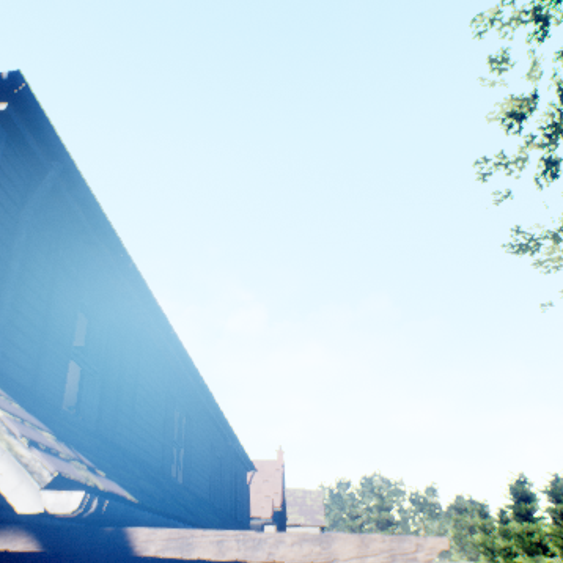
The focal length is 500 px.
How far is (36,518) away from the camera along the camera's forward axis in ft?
15.1

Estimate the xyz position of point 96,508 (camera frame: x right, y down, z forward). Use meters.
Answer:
(-1.16, 1.43, 2.91)

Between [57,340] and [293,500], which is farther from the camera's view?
[293,500]

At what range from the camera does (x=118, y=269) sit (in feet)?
23.0

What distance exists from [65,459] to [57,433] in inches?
30.9

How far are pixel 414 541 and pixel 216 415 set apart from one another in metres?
11.5

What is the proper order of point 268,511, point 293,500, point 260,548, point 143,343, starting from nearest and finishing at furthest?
point 260,548 → point 143,343 → point 268,511 → point 293,500

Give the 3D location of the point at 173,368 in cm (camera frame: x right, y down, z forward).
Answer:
(-238, 191, 1052)

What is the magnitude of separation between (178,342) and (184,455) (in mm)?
3105

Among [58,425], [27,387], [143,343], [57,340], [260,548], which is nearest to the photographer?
[260,548]

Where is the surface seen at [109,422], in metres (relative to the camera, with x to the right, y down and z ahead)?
(-2.44, 1.99, 6.64)

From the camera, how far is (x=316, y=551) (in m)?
2.96

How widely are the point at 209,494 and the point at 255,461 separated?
32229 mm

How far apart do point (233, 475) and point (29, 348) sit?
14.9 metres

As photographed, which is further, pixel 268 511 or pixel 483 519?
pixel 483 519

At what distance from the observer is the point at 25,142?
482 cm

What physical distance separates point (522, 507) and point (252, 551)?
67137 mm

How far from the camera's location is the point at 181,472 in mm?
10586

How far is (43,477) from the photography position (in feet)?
9.05

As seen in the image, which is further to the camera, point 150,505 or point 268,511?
point 268,511

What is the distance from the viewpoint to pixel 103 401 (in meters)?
6.48

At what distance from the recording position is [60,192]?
5.49 metres

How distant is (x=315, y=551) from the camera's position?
9.72 ft
